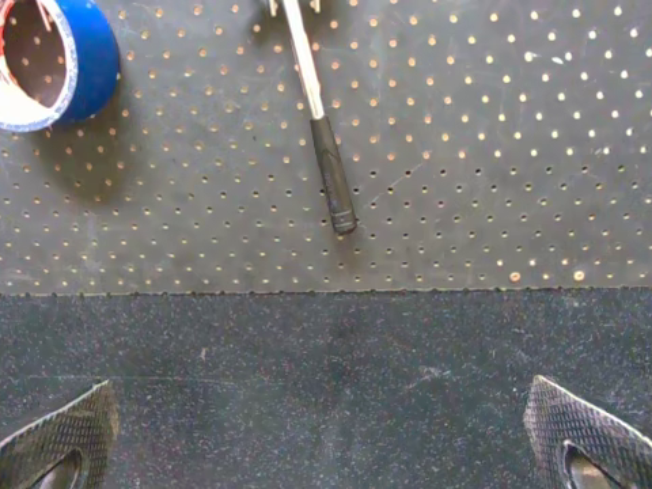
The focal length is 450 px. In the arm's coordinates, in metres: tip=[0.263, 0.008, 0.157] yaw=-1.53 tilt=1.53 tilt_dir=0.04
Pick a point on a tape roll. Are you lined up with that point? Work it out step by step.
Tape roll: at (19, 55)
Where the gripper would land if lowered vertically: below the picture
Offset right in the picture ≈ -0.215 m
Offset up in the picture ≈ 0.265 m
Picture right, in the arm's axes = (cos(yaw), sin(yaw)) = (cos(-1.53), sin(-1.53)) = (0.041, -0.999)
Picture up, in the arm's axes = (-sin(yaw), cos(yaw)) = (0.999, 0.041)
Move = offset right × picture right + offset up × picture up = -0.215 × (0.041, -0.999) + 0.265 × (0.999, 0.041) = (0.256, 0.226) m
Goal = tip + move = (0.263, 0.008) + (0.256, 0.226) = (0.519, 0.234) m
Length of the move = √(0.256² + 0.226²) = 0.341 m
Lined up (within 0.02 m)? 0.341 ≥ 0.02, so no
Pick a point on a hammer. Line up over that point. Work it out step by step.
Hammer: at (318, 110)
Where the gripper would land if lowered vertically: below the picture
Offset right in the picture ≈ -0.006 m
Offset up in the picture ≈ 0.242 m
Picture right, in the arm's axes = (cos(yaw), sin(yaw)) = (cos(-1.53), sin(-1.53)) = (0.041, -0.999)
Picture up, in the arm's axes = (-sin(yaw), cos(yaw)) = (0.999, 0.041)
Move = offset right × picture right + offset up × picture up = -0.006 × (0.041, -0.999) + 0.242 × (0.999, 0.041) = (0.242, 0.016) m
Goal = tip + move = (0.263, 0.008) + (0.242, 0.016) = (0.505, 0.024) m
Length of the move = √(0.242² + 0.016²) = 0.243 m
Lined up before moving (within 0.02 m)? 0.243 ≥ 0.02, so no
